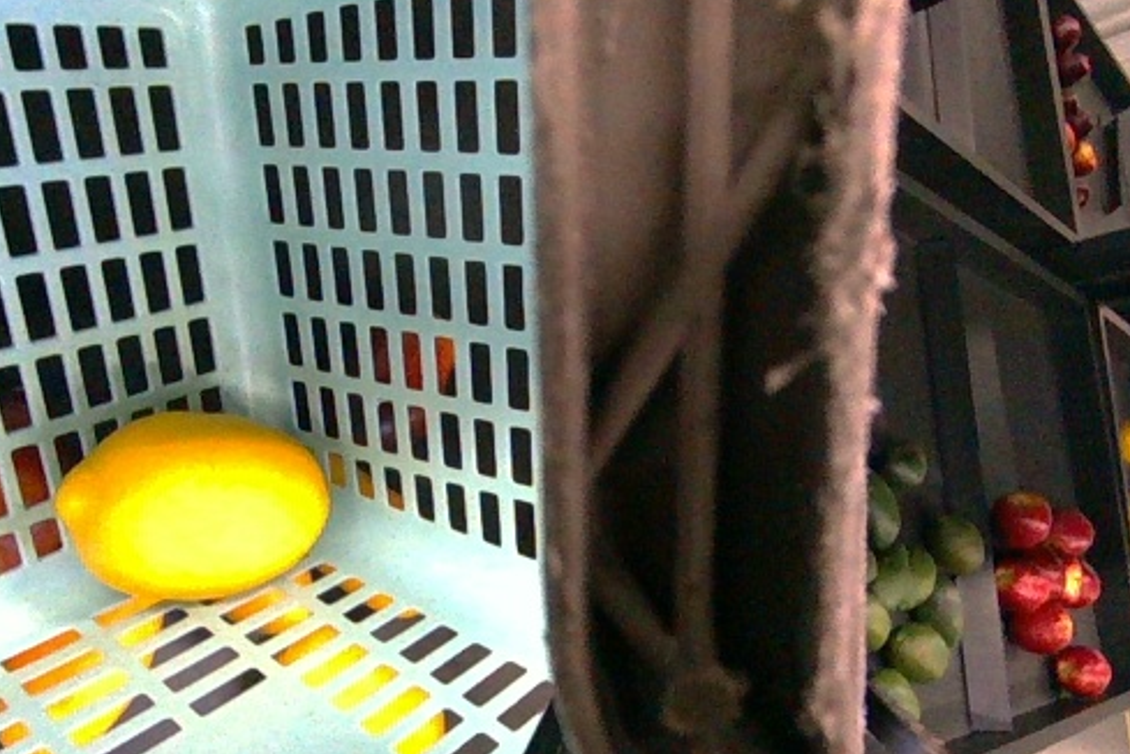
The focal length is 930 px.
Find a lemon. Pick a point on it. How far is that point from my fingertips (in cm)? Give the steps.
Where the fingertips would meet: at (674, 589), depth ≈ 10.2 cm
Lemon: at (192, 509), depth ≈ 28.3 cm
Forward = object depth − fingertip depth = 28.3 − 10.2 = 18.1 cm
Right of the fingertips ≈ -13.0 cm
Down from the fingertips ≈ 0.9 cm
Distance = √(forward² + right² + down²) = √(18.1² + (-13.0)² + 0.9²) = 22.3 cm
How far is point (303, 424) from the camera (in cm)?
34.4
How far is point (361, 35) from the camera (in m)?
0.269
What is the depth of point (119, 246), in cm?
30.1
